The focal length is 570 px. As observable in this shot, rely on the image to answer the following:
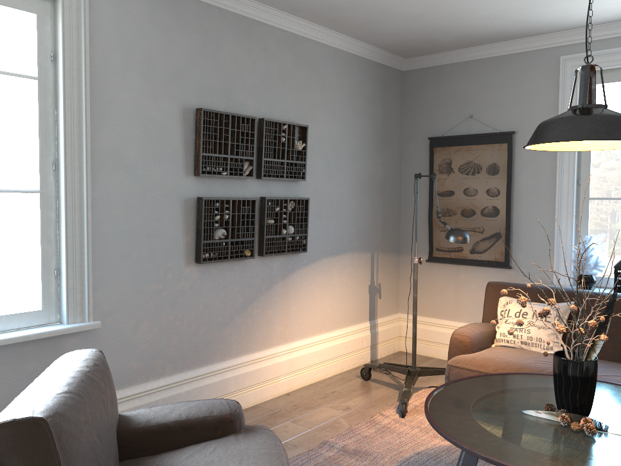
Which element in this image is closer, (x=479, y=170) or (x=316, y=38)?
(x=316, y=38)

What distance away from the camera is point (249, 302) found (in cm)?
396

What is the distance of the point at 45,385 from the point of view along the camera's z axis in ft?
6.32

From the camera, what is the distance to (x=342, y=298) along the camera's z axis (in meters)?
4.78

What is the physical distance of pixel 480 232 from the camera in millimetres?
4884

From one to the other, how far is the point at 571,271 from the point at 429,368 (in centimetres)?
137

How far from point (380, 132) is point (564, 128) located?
115 inches

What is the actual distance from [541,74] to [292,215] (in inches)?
91.2

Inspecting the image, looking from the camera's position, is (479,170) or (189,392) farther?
(479,170)

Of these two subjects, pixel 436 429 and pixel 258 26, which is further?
pixel 258 26

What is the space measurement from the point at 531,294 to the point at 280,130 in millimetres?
2136

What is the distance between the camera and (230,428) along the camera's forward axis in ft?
7.83

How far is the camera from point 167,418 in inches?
93.4

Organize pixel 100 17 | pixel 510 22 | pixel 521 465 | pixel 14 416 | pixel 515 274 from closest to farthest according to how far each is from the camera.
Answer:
pixel 14 416 < pixel 521 465 < pixel 100 17 < pixel 510 22 < pixel 515 274

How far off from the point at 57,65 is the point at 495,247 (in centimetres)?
356

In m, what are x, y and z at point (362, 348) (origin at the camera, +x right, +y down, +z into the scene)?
(0.46, 1.01, 4.98)

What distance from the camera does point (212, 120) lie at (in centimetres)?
354

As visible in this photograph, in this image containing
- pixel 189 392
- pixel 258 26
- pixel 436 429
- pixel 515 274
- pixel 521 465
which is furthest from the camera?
pixel 515 274

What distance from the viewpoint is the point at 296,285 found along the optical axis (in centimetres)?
433

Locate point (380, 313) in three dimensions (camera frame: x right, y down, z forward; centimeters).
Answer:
(65, 74, 524)

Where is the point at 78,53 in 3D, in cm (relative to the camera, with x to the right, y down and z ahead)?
(-119, -92, 293)

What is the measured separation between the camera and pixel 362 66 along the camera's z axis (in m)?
4.86

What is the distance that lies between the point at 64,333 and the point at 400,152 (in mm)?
3491
